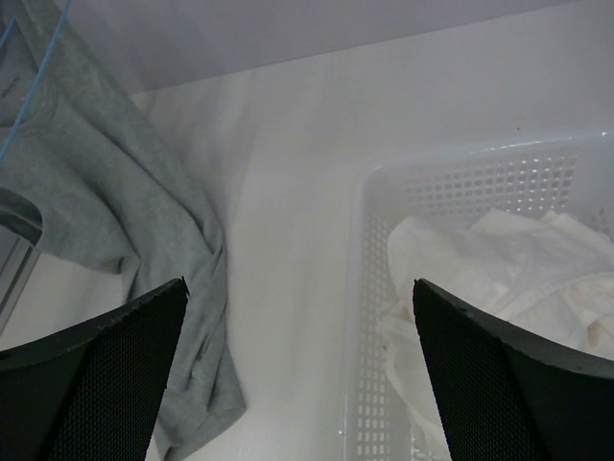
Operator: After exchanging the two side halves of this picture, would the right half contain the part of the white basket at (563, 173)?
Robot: No.
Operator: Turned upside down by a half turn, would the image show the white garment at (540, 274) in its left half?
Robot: Yes.
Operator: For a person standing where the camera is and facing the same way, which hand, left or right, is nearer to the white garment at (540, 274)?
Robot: Right.
